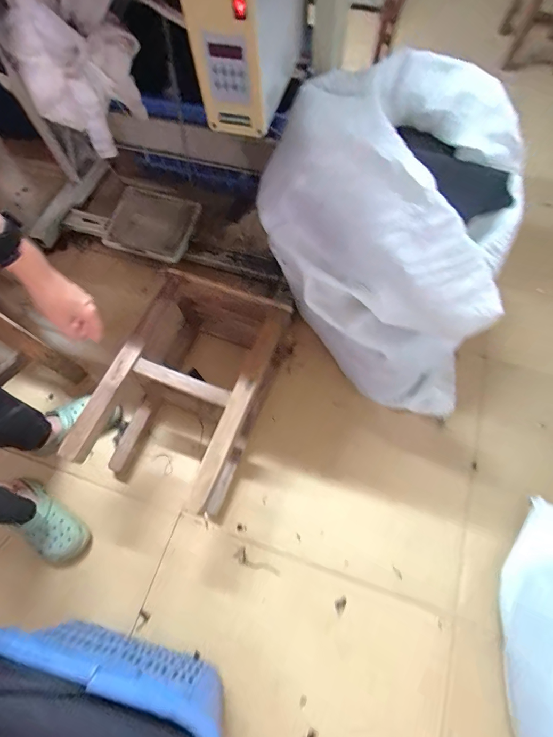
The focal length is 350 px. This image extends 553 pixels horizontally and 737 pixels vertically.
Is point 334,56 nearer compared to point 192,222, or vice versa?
point 334,56

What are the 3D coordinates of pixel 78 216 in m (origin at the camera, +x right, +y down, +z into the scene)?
(-0.601, -0.459, 1.069)

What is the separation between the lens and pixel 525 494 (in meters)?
0.83

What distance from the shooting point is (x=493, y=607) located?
28.32 inches

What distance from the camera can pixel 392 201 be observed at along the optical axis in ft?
1.71

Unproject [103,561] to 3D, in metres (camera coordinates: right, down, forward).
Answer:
(-0.368, 0.409, 0.749)

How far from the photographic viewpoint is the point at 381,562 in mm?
728

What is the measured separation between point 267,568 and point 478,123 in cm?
88.7

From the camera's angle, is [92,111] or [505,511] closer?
[92,111]

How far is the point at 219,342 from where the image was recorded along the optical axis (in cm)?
91.1

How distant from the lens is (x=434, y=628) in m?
0.69

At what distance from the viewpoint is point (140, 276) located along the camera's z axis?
1.02 m

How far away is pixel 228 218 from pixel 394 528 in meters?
1.00

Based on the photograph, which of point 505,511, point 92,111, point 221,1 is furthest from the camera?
point 505,511

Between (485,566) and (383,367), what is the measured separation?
478mm

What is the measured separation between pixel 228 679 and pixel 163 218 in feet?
3.58

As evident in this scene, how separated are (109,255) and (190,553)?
83.0 cm

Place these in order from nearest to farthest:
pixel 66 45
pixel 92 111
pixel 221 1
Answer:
pixel 221 1 < pixel 66 45 < pixel 92 111

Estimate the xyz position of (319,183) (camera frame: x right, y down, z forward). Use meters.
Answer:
(0.070, -0.297, 0.568)

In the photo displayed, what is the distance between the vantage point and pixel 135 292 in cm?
104.6

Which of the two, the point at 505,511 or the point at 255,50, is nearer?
the point at 255,50

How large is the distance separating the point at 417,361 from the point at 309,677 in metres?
0.63

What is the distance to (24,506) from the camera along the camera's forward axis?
66.4 cm
